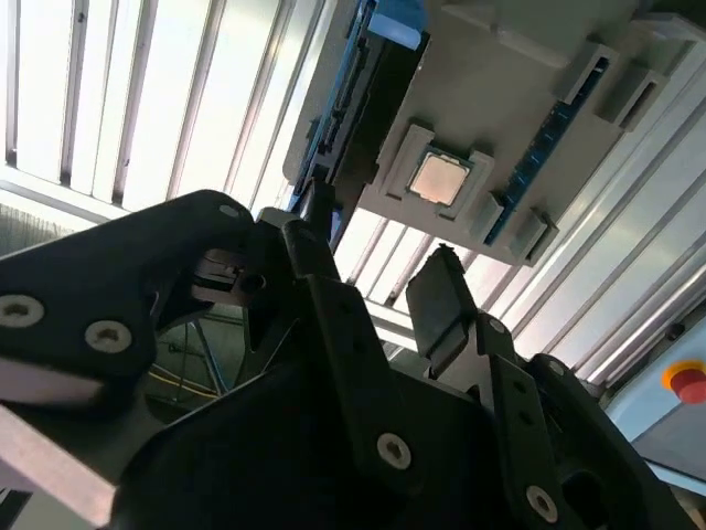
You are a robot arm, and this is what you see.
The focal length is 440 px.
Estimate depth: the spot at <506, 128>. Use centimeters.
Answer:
29.7cm
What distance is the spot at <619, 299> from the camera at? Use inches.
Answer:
14.9in
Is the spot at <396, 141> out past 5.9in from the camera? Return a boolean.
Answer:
True
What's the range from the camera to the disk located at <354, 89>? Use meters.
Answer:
0.150m
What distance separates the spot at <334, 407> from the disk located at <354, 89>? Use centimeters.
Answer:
11.5cm
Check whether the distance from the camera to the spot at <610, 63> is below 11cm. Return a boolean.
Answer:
False
